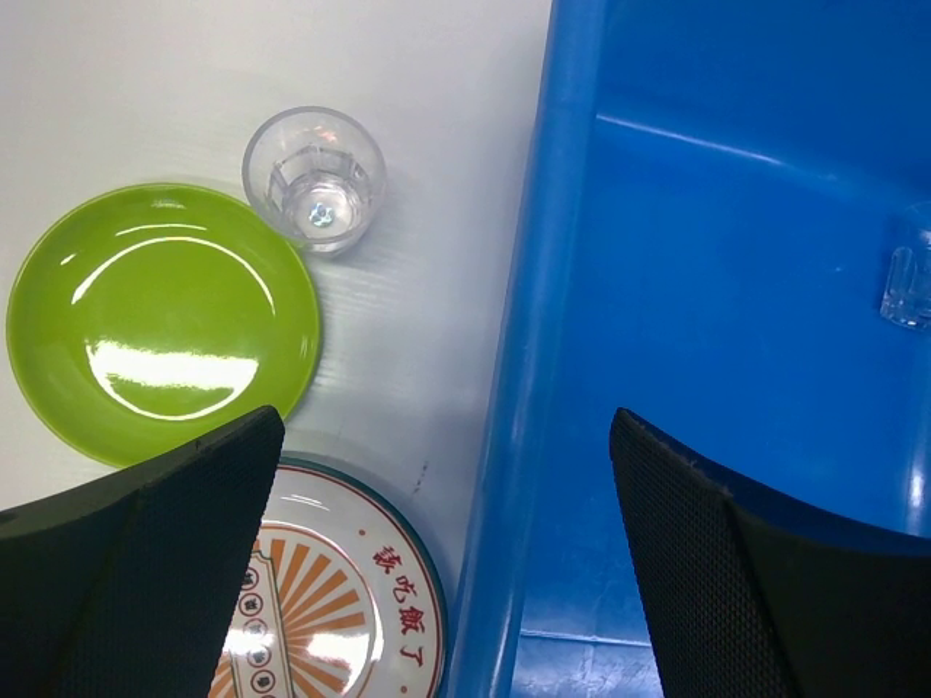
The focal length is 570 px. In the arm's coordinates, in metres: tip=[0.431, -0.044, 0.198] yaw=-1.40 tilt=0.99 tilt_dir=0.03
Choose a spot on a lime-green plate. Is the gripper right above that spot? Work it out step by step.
Lime-green plate: pixel (163, 316)
Where the gripper would land: (389, 411)
Gap right in the picture: about -0.123 m
Gap up in the picture: about 0.050 m
Picture right, in the arm's axes = (cos(yaw), sin(yaw)) = (cos(-1.40), sin(-1.40)) = (0.170, -0.985)
Picture up, in the arm's axes = (-sin(yaw), cos(yaw)) = (0.985, 0.170)
Move = gap right * picture right + gap up * picture up = -0.123 * (0.170, -0.985) + 0.050 * (0.985, 0.170) = (0.028, 0.130) m
New position = tip + move = (0.431, -0.044) + (0.028, 0.130) = (0.459, 0.086) m
Length of the move = sqrt(0.028^2 + 0.130^2) = 0.133 m
Lined up (within 0.02 m)? 0.133 >= 0.02, so no
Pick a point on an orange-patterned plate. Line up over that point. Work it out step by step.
Orange-patterned plate: pixel (341, 610)
Where the gripper would land: (389, 411)
Gap right in the picture: about -0.025 m
Gap up in the picture: about -0.110 m
Picture right, in the arm's axes = (cos(yaw), sin(yaw)) = (cos(-1.40), sin(-1.40)) = (0.170, -0.985)
Picture up, in the arm's axes = (-sin(yaw), cos(yaw)) = (0.985, 0.170)
Move = gap right * picture right + gap up * picture up = -0.025 * (0.170, -0.985) + (-0.110) * (0.985, 0.170) = (-0.113, 0.006) m
New position = tip + move = (0.431, -0.044) + (-0.113, 0.006) = (0.318, -0.038) m
Length of the move = sqrt((-0.113)^2 + 0.006^2) = 0.113 m
Lined up already (within 0.02 m)? 0.113 >= 0.02, so no
